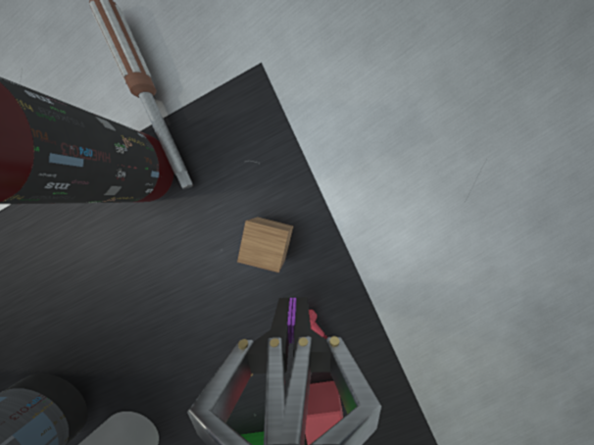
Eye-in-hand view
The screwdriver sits 173 millimetres from the gripper's fingertips.
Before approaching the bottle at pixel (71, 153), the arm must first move 89 millimetres left and 94 millimetres up.
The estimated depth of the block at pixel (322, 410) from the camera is 155 millimetres.
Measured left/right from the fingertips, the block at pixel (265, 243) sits 17 millimetres left.
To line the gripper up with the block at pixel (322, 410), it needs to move 20 millimetres right.
